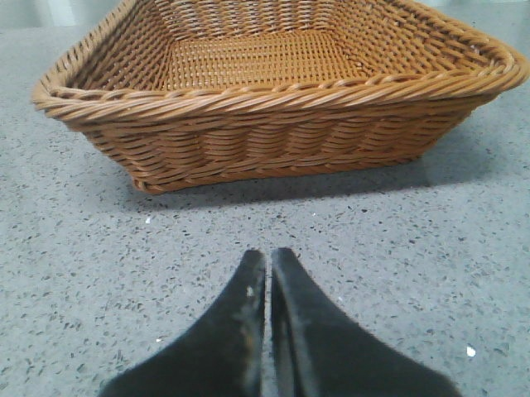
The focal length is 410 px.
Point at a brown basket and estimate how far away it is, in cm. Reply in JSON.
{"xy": [199, 91], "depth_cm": 18.1}
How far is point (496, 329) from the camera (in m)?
0.15
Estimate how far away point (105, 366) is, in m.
0.15
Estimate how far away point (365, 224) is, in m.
0.20
